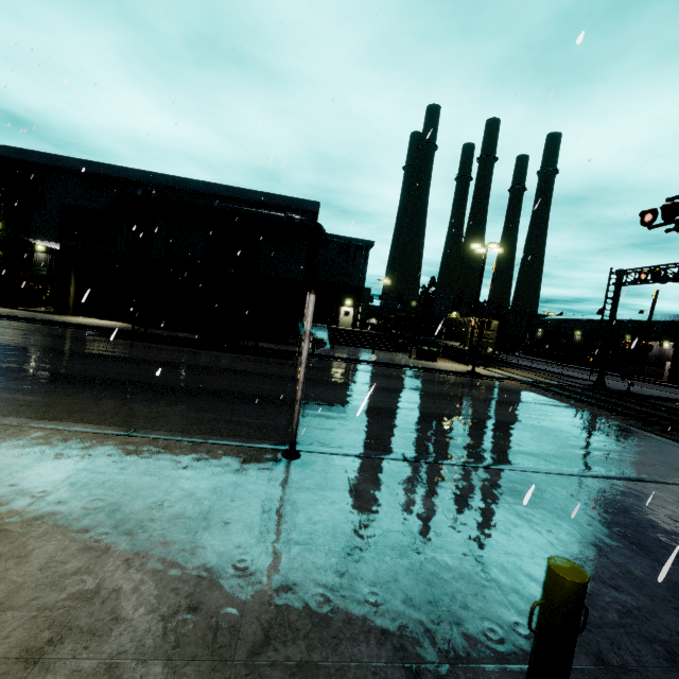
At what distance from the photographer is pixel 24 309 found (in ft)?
80.1

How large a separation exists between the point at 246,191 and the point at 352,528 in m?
24.6

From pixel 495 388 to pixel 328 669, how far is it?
19.2 meters

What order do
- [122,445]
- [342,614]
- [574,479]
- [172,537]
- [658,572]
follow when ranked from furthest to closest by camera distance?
[574,479]
[122,445]
[658,572]
[172,537]
[342,614]

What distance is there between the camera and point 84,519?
364cm

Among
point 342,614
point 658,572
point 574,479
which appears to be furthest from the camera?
point 574,479

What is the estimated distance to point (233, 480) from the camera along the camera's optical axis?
4875mm

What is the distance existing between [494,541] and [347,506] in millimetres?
1896

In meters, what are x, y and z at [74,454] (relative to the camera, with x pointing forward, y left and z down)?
(4.97, 3.87, 1.68)

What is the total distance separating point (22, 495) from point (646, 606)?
22.6 feet

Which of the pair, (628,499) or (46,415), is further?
(46,415)

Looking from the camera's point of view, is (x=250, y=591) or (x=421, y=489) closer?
(x=250, y=591)

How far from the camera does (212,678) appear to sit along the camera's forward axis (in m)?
2.28

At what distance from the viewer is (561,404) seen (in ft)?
55.8

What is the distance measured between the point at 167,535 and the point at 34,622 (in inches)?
45.8

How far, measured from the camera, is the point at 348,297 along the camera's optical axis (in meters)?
40.3

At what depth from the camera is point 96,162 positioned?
2283 centimetres

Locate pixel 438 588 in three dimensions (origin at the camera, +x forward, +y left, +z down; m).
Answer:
(3.36, -0.98, 2.46)

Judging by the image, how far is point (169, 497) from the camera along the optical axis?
4250 millimetres

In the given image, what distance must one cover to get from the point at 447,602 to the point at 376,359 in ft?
67.7

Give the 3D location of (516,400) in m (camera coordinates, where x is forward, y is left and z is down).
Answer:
(16.41, -8.54, 2.95)

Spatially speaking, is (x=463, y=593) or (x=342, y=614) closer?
(x=342, y=614)

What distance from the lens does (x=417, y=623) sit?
2930mm
